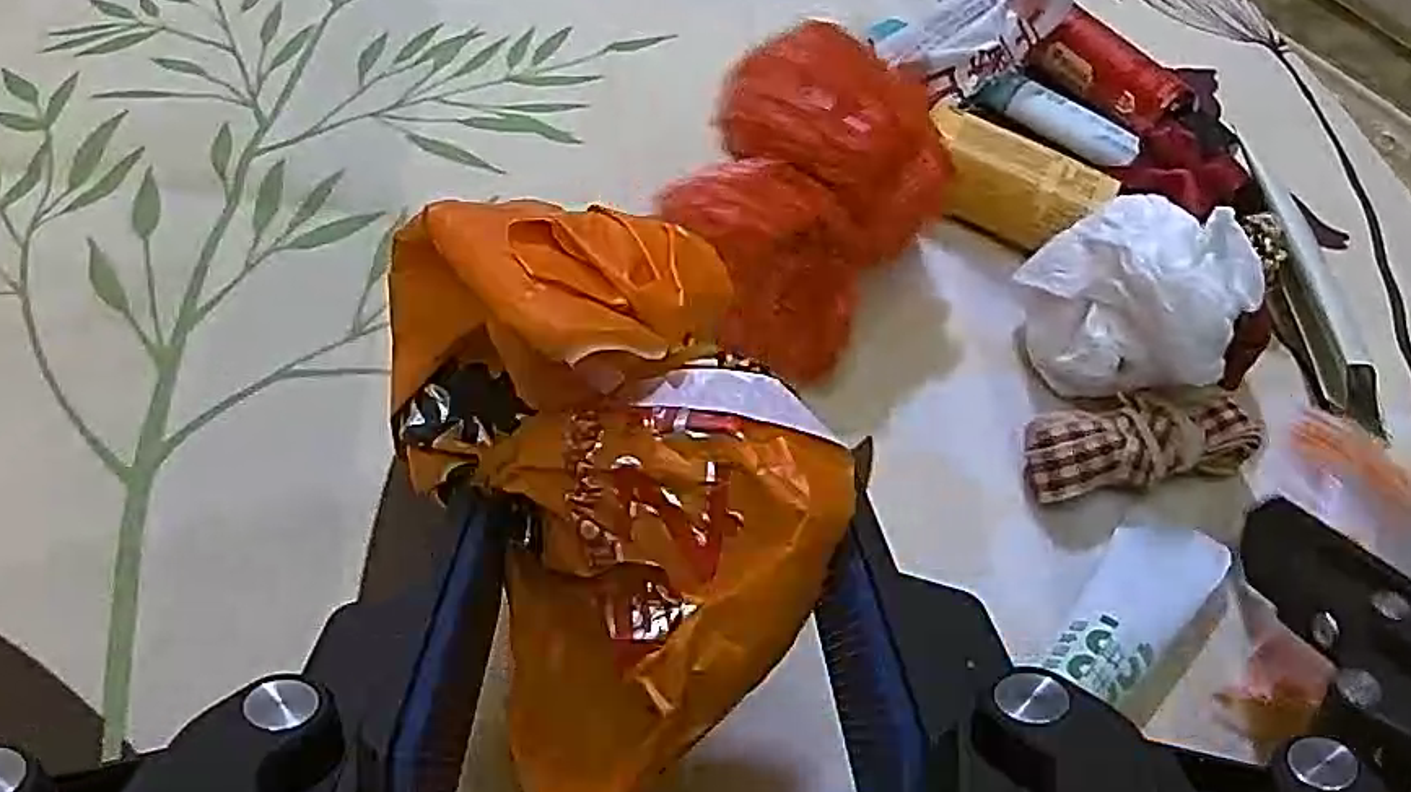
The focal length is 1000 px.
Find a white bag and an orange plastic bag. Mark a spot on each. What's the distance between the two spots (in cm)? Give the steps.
White bag: at (1141, 293), depth ≈ 16.9 cm
Orange plastic bag: at (671, 571), depth ≈ 10.7 cm
Offset across the image ≈ 9.3 cm
Depth offset = 16.9 − 10.7 = 6.2 cm
Distance = √(offset across the image² + depth offset²) = √(9.3² + 6.2²) = 11.2 cm
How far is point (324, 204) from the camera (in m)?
0.210
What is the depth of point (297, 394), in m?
0.174
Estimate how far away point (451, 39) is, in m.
0.261
